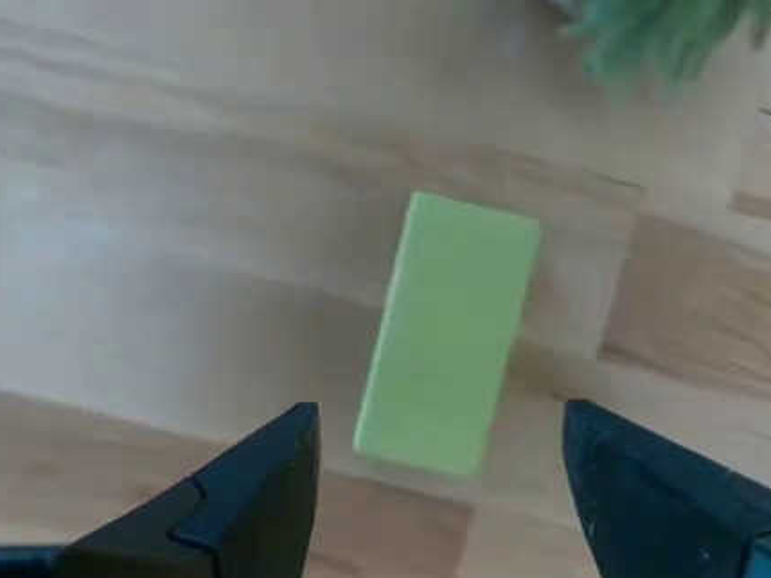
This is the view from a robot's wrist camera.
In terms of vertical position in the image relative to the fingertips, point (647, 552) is further down.
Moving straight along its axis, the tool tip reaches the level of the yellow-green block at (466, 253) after 3.1 centimeters.
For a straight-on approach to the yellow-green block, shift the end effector 0.6 centimeters right and 2.5 centimeters up.
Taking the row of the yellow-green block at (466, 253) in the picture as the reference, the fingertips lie below it.
